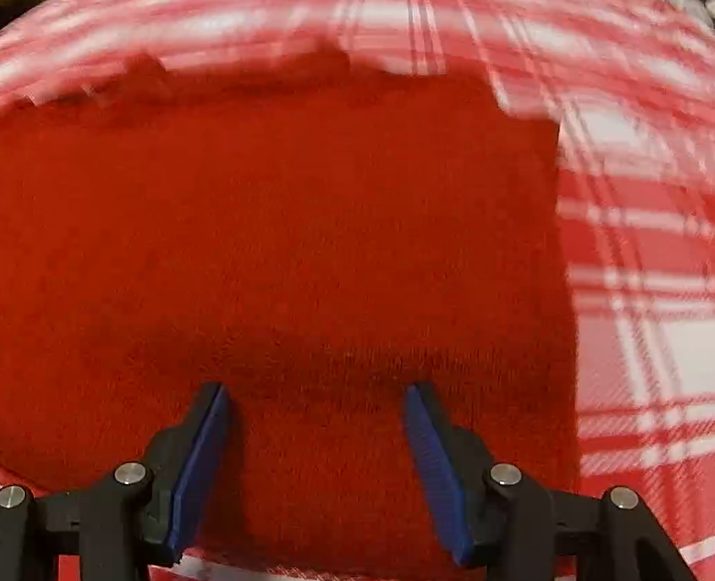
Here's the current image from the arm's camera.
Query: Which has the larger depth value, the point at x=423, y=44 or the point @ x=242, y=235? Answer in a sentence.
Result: The farther one is the point at x=423, y=44.
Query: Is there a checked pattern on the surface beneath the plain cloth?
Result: Yes, the surface underneath has a checked pattern.
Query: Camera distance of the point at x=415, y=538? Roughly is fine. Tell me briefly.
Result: Close to 4 in.
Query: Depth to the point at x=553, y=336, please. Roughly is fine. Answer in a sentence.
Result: It's about 5 in away.
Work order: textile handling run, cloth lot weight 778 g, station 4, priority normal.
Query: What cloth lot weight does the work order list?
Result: 778 g
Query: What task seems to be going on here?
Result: The gripper seems to be handling or folding a piece of fabric.
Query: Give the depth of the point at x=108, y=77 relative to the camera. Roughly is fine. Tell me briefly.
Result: Maybe 10 in.
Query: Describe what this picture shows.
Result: A two-fingered black gripper with blue pads is held over a plain red piece of fabric lying on a red and white plaid cloth.
